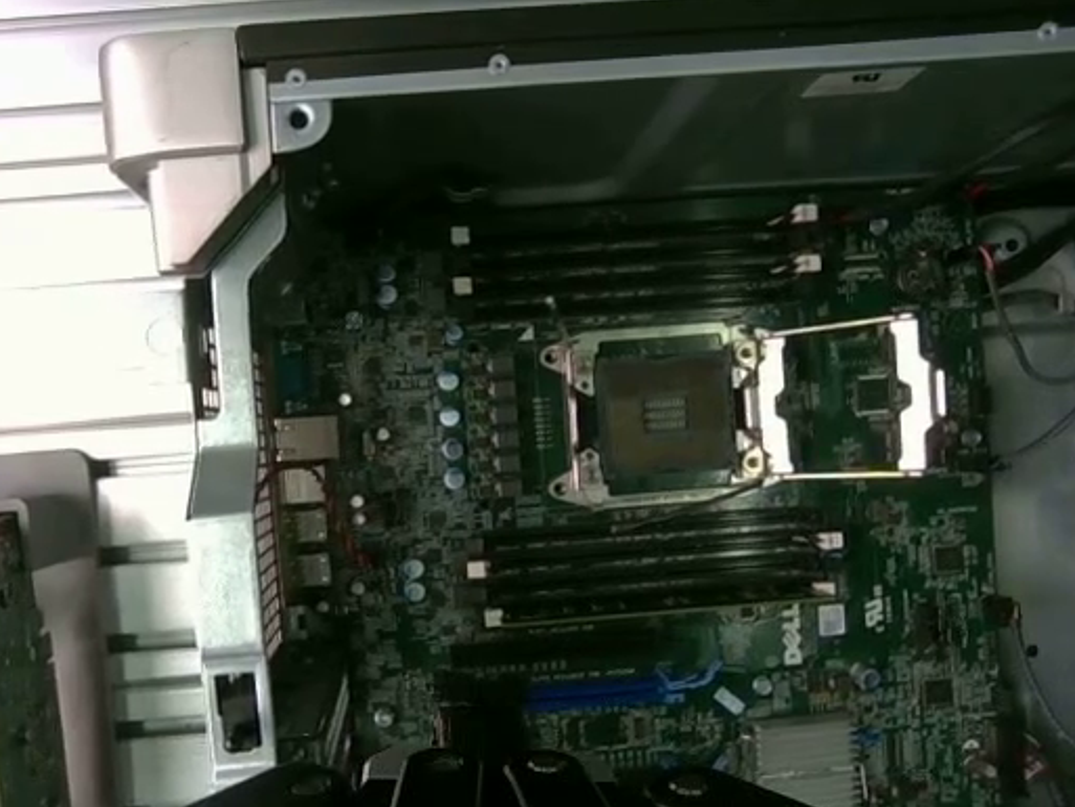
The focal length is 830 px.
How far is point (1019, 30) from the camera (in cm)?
20.5
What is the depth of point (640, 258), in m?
0.350
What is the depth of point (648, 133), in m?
0.277
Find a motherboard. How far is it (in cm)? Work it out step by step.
Position in the image: (635, 468)
Opposite edges: (614, 209), (641, 774)
Span in pixels = √((641 − 614)² + (774 − 209)²) = 566 px
True span ≈ 24.4 cm
Distance from the camera = focal length × true span / span in pixels = 830 × 24.4 / 566 = 35.8 cm
